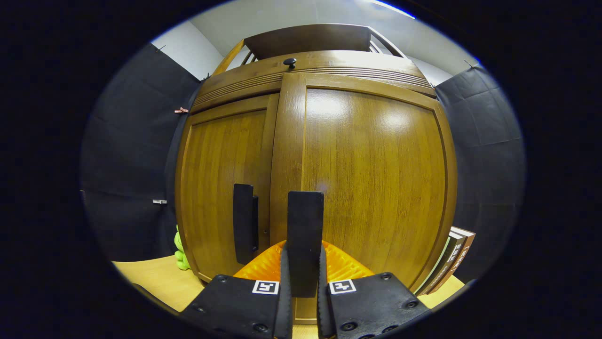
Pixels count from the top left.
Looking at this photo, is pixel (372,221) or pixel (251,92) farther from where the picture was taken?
Pixel (251,92)
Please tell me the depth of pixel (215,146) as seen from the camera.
24.7 cm
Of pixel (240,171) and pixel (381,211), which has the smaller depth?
Pixel (381,211)
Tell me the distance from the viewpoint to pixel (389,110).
17.6 cm
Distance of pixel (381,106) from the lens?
17.9 cm
